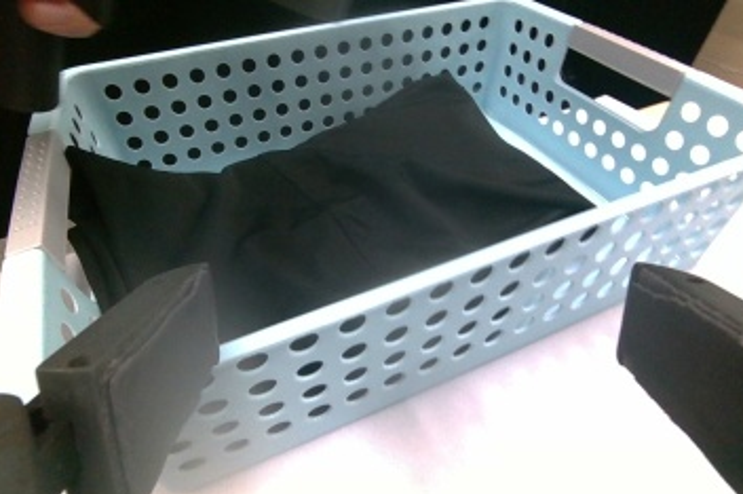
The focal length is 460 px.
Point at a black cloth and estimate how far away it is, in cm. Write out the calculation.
Pixel: (338, 214)
Edge pixels: (80, 257), (542, 166)
Apparent size = sqrt((542 - 80)^2 + (257 - 166)^2) = 471 px
Physical size ≈ 22.9 cm
Distance = focal length * physical size / apparent size = 460 * 22.9 / 471 = 22.4 cm
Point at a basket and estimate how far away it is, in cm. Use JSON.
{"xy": [237, 98], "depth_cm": 28.1}
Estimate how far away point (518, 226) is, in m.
0.231
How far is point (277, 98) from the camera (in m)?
0.291
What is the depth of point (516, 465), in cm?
17.3
